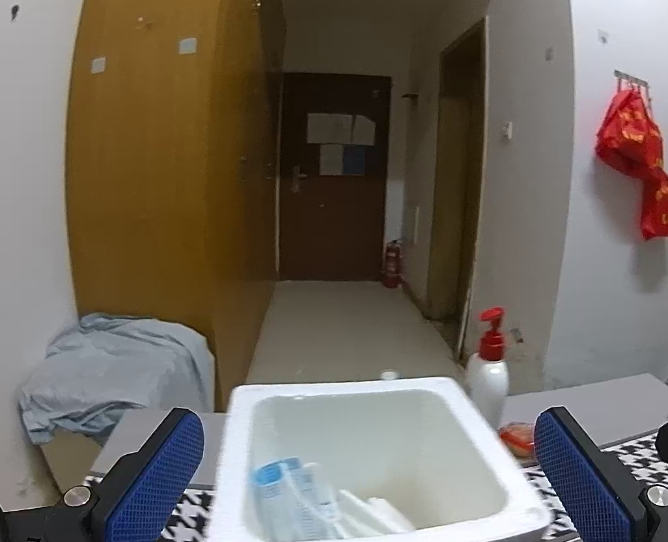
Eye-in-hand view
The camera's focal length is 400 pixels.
(1) What's the distance to the spot at pixel (86, 463) from the camera position?
(a) 0.93 m
(b) 0.46 m
(c) 1.91 m
Solution: (a) 0.93 m
(2) I'd like the distance from the camera to the spot at pixel (602, 211).
(a) 2.54 m
(b) 1.27 m
Solution: (b) 1.27 m
(3) Verify: the spot at pixel (100, 192) has smaller depth from the camera than the spot at pixel (403, 23).
(a) No
(b) Yes
Solution: (b) Yes
(4) Guess how far the spot at pixel (609, 218) is from the lens.
(a) 1.27 m
(b) 0.60 m
Solution: (a) 1.27 m
